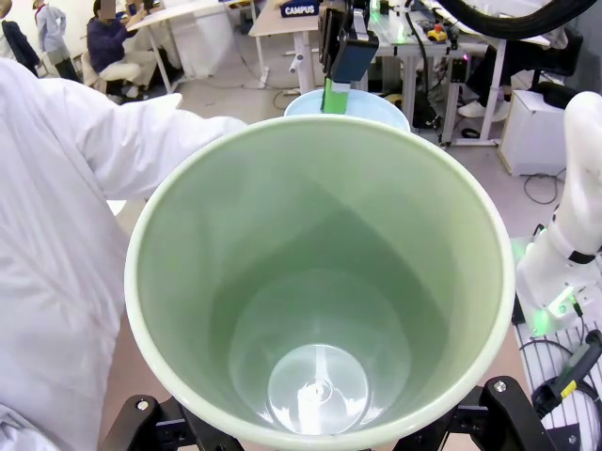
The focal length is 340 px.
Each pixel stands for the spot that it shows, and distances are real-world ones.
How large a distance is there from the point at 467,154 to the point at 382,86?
0.760m

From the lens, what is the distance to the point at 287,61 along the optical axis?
329.8 centimetres

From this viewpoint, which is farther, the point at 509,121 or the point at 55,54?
the point at 55,54

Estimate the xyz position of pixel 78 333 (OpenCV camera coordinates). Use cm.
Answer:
(-30.6, 14.0, 38.5)

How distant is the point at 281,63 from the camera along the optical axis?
3.269 m

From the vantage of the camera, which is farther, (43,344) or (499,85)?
(499,85)

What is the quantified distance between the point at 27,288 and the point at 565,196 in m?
0.789

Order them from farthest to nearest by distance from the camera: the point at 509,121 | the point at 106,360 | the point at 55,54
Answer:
the point at 55,54 > the point at 509,121 > the point at 106,360

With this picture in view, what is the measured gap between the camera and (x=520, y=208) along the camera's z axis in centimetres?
171.3

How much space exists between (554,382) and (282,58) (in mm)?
3692

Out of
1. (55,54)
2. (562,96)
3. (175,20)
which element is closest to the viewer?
(562,96)

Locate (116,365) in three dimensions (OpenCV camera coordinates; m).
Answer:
(-0.279, 0.202, 0.436)

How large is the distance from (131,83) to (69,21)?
2.082 metres

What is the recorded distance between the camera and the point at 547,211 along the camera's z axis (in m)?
1.669

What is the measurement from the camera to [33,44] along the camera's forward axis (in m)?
2.995

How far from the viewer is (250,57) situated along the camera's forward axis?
3.492 meters

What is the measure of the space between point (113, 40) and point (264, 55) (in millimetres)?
1703

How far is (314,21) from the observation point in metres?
1.485

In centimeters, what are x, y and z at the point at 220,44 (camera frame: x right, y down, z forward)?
(-92.3, -214.3, 344.3)

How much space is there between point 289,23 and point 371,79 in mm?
994

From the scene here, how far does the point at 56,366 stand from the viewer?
334mm

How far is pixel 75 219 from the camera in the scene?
0.400 m

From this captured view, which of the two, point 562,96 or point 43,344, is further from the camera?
point 562,96
